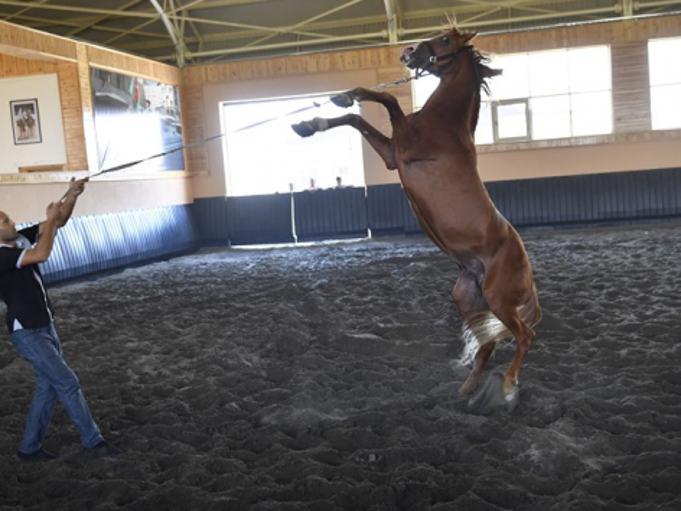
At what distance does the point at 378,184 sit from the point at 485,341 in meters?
13.7

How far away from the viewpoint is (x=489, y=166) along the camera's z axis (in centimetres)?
1766

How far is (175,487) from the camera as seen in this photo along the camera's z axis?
11.8 feet

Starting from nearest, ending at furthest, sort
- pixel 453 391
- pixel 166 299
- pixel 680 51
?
1. pixel 453 391
2. pixel 166 299
3. pixel 680 51

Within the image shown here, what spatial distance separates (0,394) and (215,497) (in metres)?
2.95

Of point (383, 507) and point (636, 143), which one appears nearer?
point (383, 507)

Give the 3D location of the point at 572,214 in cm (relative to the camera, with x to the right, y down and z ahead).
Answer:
(522, -92, 1713)

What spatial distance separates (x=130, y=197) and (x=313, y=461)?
42.4ft

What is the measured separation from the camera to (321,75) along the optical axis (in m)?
17.9

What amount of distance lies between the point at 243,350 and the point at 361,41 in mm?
13701

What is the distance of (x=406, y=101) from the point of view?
58.1ft

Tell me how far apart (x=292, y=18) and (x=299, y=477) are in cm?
1664

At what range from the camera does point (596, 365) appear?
5197 mm

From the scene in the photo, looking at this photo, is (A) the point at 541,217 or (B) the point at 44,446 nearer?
(B) the point at 44,446

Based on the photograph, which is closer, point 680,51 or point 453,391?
point 453,391

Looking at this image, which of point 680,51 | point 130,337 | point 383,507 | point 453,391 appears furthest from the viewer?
point 680,51

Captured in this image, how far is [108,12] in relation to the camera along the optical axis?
1726 centimetres

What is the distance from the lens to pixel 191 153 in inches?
738

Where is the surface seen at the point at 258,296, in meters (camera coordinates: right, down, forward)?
(-1.01, 0.51, 9.44)

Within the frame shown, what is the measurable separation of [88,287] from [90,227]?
2.27 metres

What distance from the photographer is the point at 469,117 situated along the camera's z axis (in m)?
4.38

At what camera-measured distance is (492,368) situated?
17.6ft

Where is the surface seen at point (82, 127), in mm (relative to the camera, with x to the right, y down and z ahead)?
(-4839, -2399, 14394)
